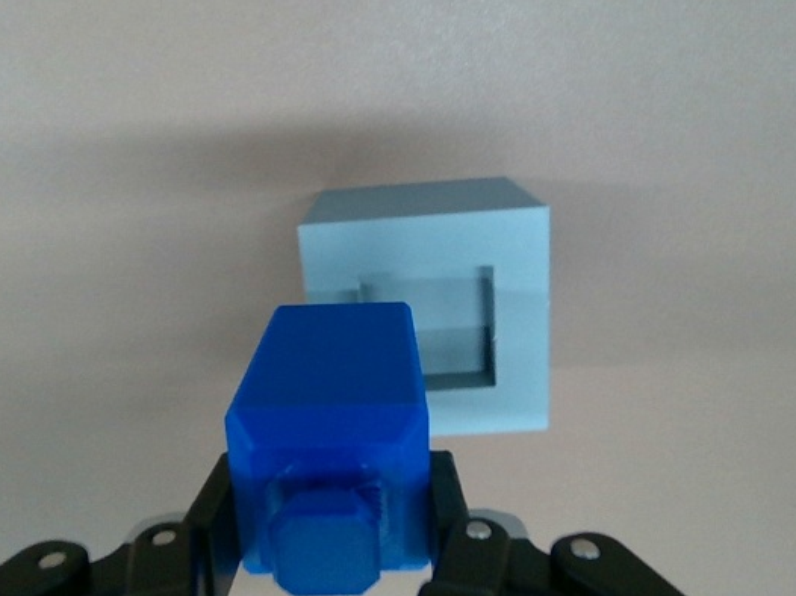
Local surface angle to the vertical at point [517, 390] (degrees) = 88
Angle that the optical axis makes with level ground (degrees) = 71
